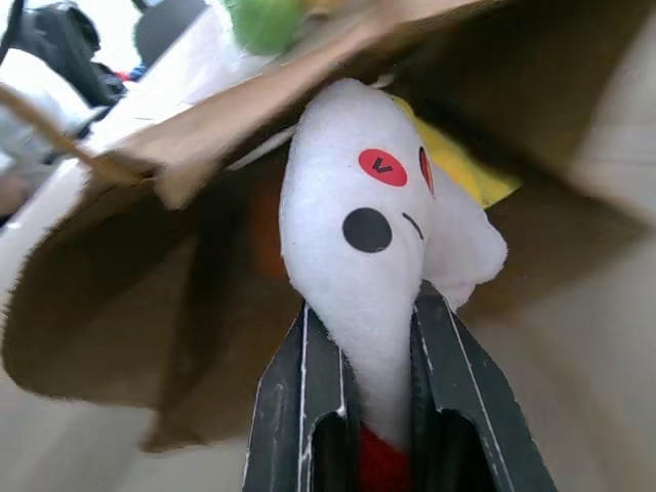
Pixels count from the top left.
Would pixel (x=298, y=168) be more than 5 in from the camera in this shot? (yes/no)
no
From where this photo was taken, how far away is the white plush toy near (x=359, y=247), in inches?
Roughly 2.7 in.
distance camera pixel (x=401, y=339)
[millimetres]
Approximately 66 mm.
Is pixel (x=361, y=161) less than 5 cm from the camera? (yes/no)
no
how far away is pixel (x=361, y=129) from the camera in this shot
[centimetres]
It's 8.6 cm away.
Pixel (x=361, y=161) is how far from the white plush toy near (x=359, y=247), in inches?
Close to 0.8 in.
